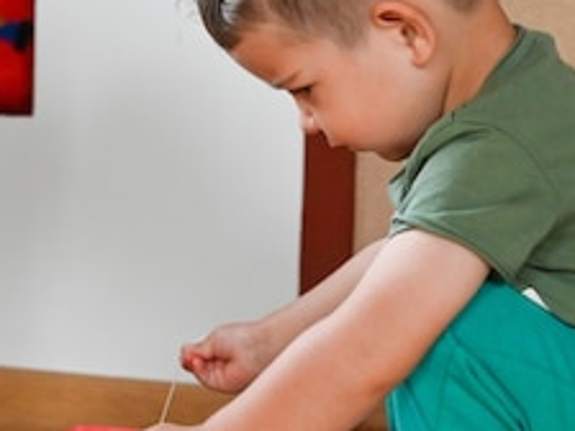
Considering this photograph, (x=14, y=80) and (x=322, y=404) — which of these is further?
(x=14, y=80)

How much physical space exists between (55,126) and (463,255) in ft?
3.16

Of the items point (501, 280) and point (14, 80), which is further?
point (14, 80)

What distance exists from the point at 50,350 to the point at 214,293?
19 centimetres

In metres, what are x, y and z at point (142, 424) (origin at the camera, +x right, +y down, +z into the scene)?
(-0.15, 0.22, 2.03)

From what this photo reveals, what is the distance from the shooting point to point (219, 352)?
136 cm

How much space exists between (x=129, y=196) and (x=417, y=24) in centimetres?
86

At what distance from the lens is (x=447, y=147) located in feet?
3.91

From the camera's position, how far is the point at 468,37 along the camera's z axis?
1234mm

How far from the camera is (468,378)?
1.20m

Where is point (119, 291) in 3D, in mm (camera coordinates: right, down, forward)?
(-174, 78, 2040)

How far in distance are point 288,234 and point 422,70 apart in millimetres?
784

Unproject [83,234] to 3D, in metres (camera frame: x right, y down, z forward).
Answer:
(-0.21, 0.02, 2.04)

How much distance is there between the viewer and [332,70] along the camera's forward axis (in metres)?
1.22

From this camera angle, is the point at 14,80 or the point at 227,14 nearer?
the point at 227,14

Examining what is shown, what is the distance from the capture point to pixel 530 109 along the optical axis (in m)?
1.20

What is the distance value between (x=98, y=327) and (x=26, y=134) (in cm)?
21

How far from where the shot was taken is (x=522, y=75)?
1223 millimetres

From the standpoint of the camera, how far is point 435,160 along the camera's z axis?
3.90 ft

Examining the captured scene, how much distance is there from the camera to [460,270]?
1.16 metres

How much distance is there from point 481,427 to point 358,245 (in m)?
0.84
